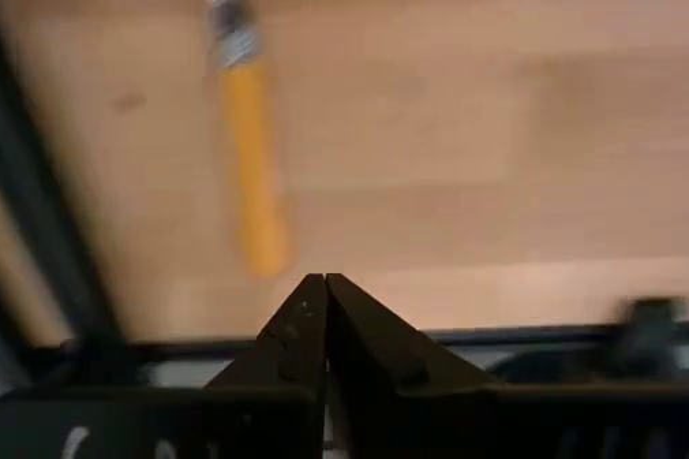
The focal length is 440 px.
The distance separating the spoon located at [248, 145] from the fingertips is 83 mm.
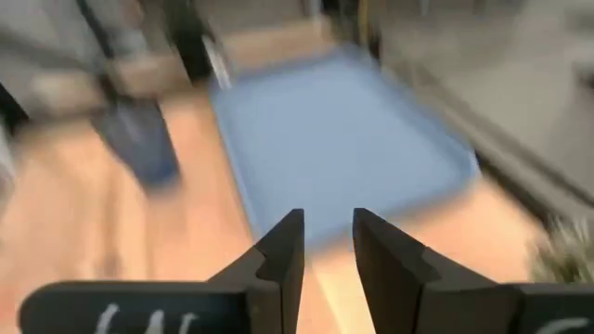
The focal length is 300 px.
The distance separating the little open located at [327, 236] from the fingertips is 274 mm.
